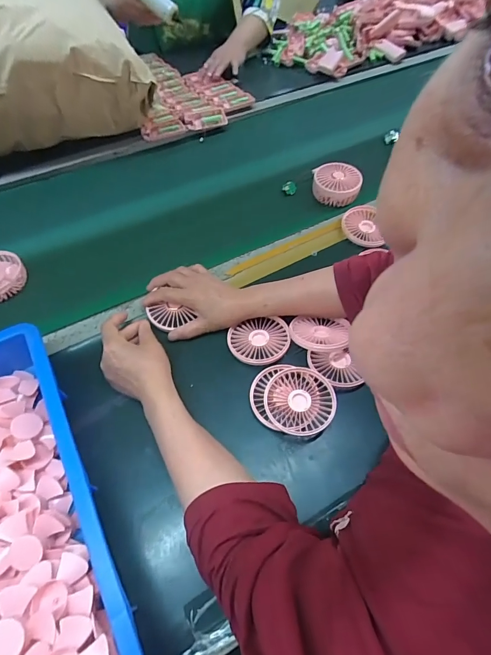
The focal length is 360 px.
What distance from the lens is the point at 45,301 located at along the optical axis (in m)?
0.60

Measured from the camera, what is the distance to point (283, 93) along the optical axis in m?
0.91

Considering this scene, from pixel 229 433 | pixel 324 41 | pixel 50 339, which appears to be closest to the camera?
pixel 229 433

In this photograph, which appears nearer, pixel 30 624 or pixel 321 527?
pixel 30 624

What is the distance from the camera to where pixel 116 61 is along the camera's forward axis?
0.70 meters

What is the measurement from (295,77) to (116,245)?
2.339 feet

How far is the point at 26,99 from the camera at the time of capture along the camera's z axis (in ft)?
2.25

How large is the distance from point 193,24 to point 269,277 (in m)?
0.90

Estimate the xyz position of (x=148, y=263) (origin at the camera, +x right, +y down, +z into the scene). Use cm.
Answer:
(-17.4, -11.4, 64.6)

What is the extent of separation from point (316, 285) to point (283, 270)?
111mm

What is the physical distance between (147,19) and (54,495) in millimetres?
1073

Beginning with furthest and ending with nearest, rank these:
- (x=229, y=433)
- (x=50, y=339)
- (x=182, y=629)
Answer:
(x=50, y=339) > (x=229, y=433) > (x=182, y=629)

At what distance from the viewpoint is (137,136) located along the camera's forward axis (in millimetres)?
808

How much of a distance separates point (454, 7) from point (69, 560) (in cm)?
160.7

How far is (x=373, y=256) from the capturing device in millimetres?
470

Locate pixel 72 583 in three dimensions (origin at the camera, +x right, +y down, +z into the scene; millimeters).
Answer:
(-159, 236, 333)

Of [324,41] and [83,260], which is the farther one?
[324,41]

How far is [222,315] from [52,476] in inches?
10.99

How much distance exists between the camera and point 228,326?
0.52 m

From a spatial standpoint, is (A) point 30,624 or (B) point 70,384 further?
(B) point 70,384

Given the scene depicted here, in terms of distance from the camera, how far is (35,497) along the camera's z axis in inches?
15.31

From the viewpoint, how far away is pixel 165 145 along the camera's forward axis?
2.640 feet

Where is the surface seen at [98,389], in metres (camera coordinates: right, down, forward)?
(-0.196, 0.083, 0.480)
